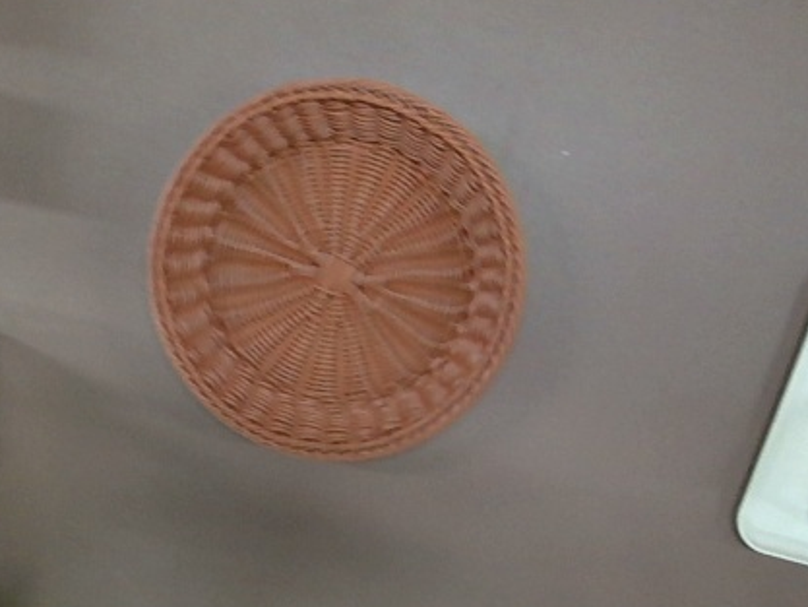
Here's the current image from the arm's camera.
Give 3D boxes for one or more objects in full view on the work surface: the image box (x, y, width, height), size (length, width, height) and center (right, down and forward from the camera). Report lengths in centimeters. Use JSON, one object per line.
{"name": "round wicker basket", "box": [151, 80, 374, 380], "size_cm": [28.4, 28.1, 5.6], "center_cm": [-5.6, -2.1, 61.3]}

